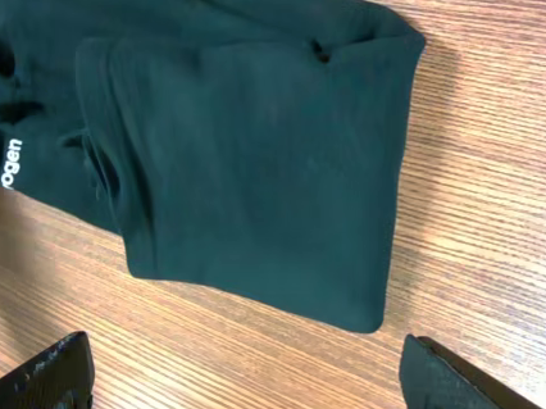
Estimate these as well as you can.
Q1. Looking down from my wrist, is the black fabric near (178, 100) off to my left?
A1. yes

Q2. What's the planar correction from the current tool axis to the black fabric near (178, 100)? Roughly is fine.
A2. 4 centimetres to the left / 3 centimetres up

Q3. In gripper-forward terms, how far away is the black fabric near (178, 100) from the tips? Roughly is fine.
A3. approximately 16 centimetres

